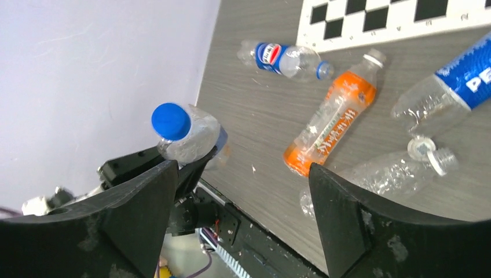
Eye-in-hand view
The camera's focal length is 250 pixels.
Q1. Suppose scene points in front of the lens get negative z values. Which object's z is the maximum of the two, the blue cap located at x=171, y=120 or the Pepsi label located at x=270, y=51?
Options: the blue cap | the Pepsi label
A1. the blue cap

Q2. If the image were flipped so that up becomes down, which side of the Pepsi label located at x=270, y=51 would the orange bottle located at x=352, y=92 be on, left or right?
Options: left | right
A2. right

Q3. In a camera frame with z pointing forward, is the z-offset from the Pepsi label located at x=270, y=51 to the blue cap located at x=171, y=120 negative or positive?
Options: positive | negative
A3. negative

Q4. Which one, the white cap located at x=444, y=161 or the blue cap located at x=171, y=120, is not the rightmost of the two?
Options: the blue cap | the white cap
A4. the blue cap

Q5. Would moving the blue cap located at x=171, y=120 leftward in the camera view bring it horizontally closer to the white cap located at x=444, y=161?
Options: no | yes
A5. no

Q6. Which way in the image should the orange bottle located at x=352, y=92 be dragged so it ends up nearer the Pepsi label located at x=270, y=51, left or right?
Options: left | right
A6. left

